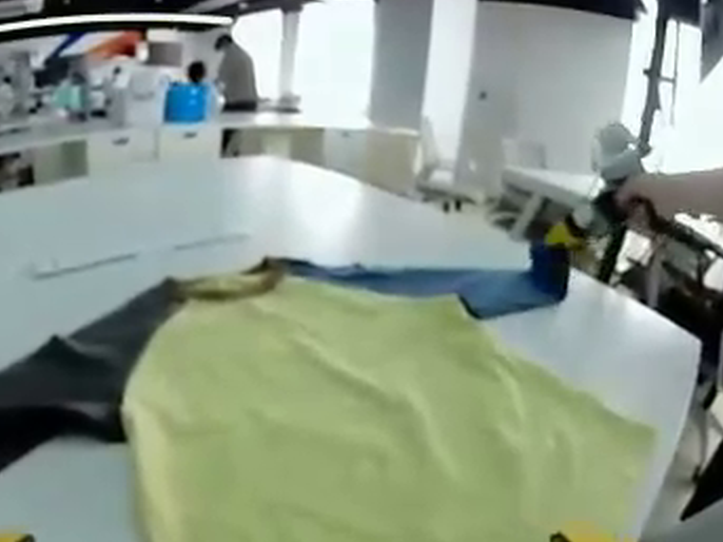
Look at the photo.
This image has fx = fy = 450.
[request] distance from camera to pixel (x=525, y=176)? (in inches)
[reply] 88.7 in
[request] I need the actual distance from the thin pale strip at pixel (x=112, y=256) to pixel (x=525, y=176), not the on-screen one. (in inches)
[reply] 85.9 in
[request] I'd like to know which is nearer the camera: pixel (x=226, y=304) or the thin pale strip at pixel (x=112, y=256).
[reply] pixel (x=226, y=304)
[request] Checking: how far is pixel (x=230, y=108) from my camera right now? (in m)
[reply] 4.407 m
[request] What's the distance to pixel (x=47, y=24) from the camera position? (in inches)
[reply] 173.6 in
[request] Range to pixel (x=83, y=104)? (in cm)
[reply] 449.6 cm
